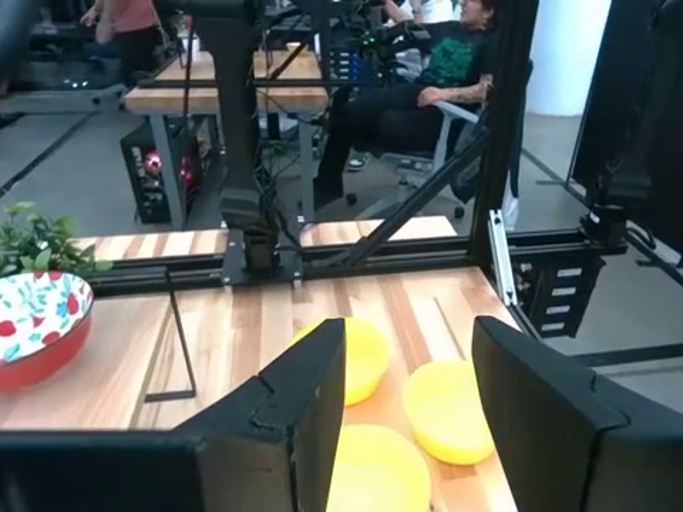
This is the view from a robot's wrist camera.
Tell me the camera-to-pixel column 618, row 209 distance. 0.75 metres
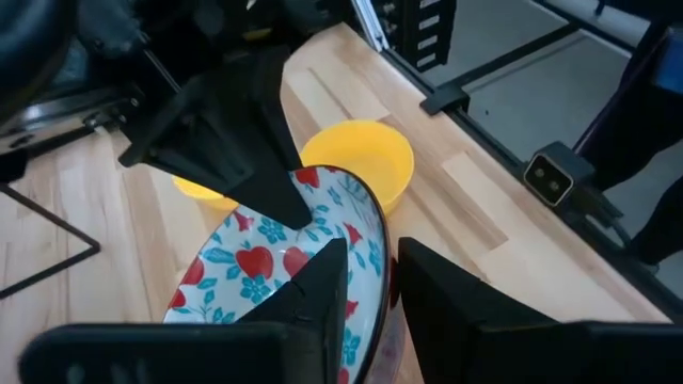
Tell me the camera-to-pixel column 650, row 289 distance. 0.29 metres
